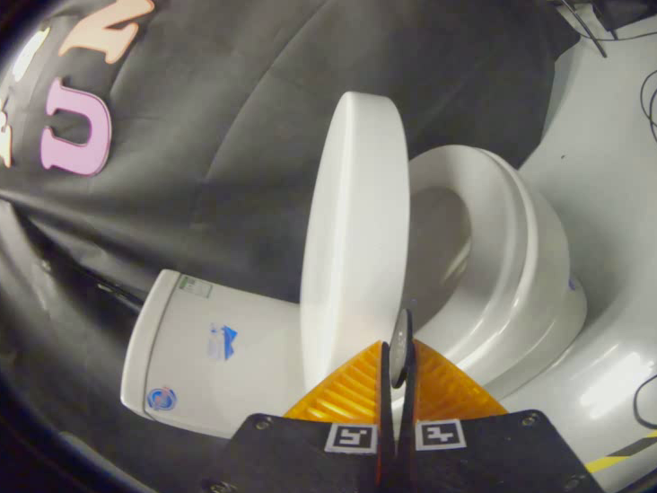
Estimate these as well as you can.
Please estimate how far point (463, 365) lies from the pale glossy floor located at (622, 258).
46.9 cm

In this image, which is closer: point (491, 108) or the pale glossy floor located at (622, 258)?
the pale glossy floor located at (622, 258)

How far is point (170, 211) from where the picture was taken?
74.0 cm

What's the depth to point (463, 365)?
22.7 cm

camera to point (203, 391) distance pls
36.5 cm

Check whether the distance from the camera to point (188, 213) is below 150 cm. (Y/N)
Y

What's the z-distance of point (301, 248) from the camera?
84.0 cm

